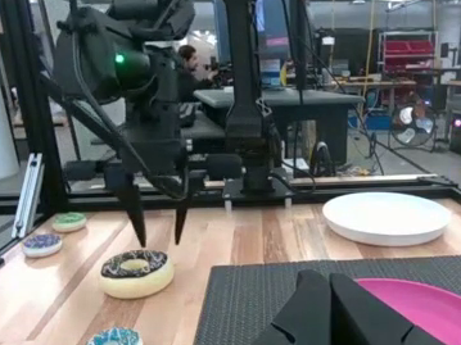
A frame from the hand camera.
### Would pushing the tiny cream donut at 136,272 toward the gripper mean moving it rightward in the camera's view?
Yes.

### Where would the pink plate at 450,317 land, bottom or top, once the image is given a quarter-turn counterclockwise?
Top.

